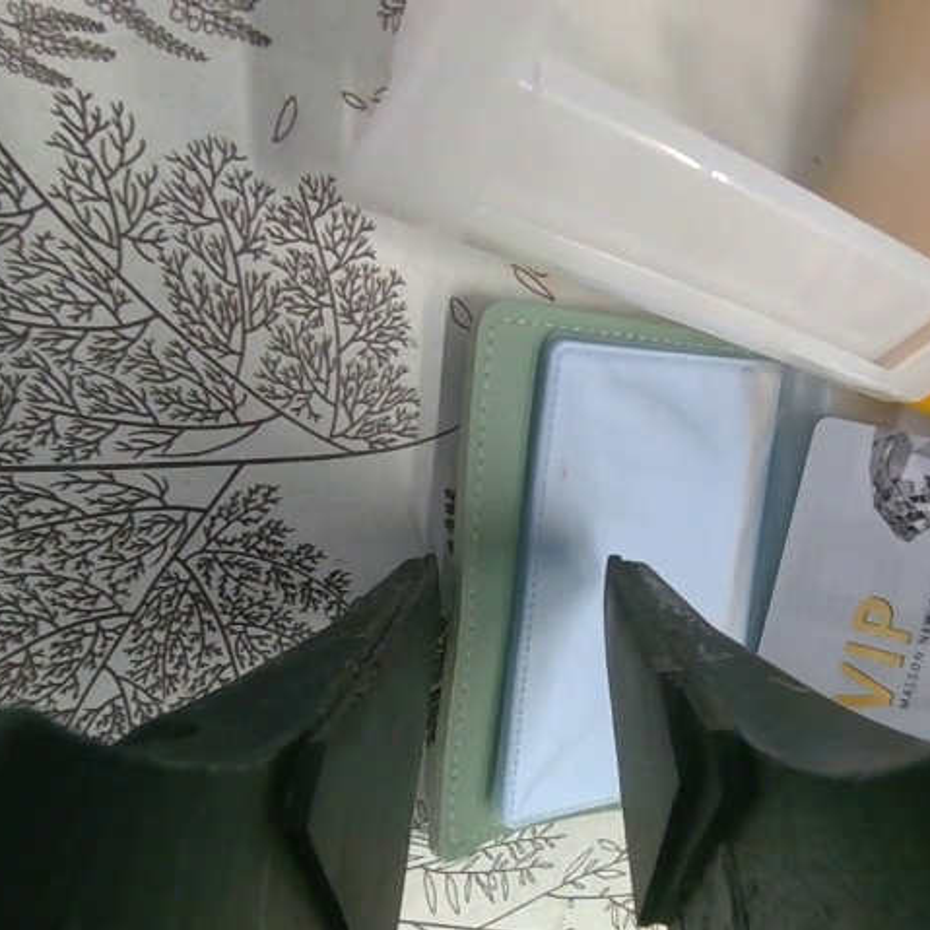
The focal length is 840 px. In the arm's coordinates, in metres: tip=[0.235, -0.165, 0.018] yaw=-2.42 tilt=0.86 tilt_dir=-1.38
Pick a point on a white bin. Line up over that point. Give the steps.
White bin: at (849, 175)
Spot straight below the gripper: (510, 573)
Offset right in the picture ≈ 0.083 m
Offset up in the picture ≈ 0.078 m
Picture right, in the arm's axes = (cos(yaw), sin(yaw)) = (cos(-2.42), sin(-2.42)) = (-0.751, -0.661)
Picture up, in the arm's axes = (-sin(yaw), cos(yaw)) = (0.661, -0.751)
Move = offset right * picture right + offset up * picture up = 0.083 * (-0.751, -0.661) + 0.078 * (0.661, -0.751) = (-0.011, -0.113) m
Target = tip + move = (0.235, -0.165) + (-0.011, -0.113) = (0.224, -0.278) m
Length of the move = sqrt((-0.011)^2 + (-0.113)^2) = 0.114 m
Already lined up (within 0.02 m)? 0.114 >= 0.02, so no
